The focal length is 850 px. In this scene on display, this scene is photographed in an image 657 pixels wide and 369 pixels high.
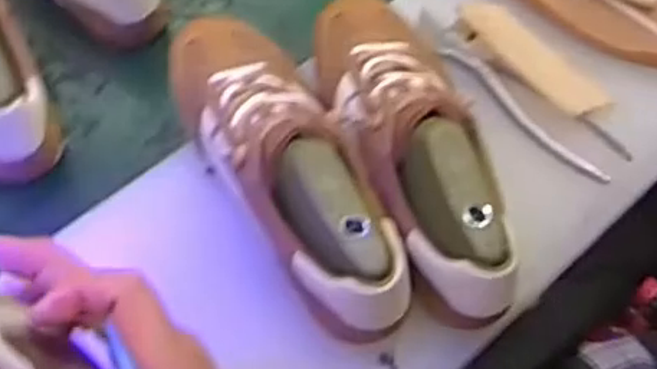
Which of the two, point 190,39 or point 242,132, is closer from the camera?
point 242,132

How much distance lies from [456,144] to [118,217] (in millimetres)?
242

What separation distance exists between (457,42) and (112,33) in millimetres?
282

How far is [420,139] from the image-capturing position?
50.9 cm

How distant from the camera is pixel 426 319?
0.542 meters

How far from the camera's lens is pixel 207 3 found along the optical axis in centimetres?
75.6

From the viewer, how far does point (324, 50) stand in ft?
2.032

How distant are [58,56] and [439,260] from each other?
15.41 inches

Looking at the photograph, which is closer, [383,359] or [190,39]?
[383,359]

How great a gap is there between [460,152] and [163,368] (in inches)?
9.01

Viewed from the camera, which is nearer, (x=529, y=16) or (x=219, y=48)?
(x=219, y=48)

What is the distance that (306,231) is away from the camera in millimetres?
497

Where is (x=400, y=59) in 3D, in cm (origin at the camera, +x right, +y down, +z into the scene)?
(4.9, -8.6, 58.5)

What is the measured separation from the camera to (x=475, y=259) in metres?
0.483

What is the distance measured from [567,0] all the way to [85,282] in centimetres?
48.3

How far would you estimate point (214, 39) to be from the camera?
612mm

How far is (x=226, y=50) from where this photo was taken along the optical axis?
0.601 meters

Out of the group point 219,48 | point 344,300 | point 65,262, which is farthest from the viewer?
point 219,48

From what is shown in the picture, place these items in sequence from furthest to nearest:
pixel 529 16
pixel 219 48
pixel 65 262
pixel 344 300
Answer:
1. pixel 529 16
2. pixel 219 48
3. pixel 344 300
4. pixel 65 262

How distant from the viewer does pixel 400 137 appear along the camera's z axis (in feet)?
1.718

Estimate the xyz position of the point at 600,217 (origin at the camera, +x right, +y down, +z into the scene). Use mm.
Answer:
(192, 23, 604)

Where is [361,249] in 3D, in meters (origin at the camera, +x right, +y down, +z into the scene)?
(0.018, 0.036, 0.476)

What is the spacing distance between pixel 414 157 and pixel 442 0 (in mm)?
224
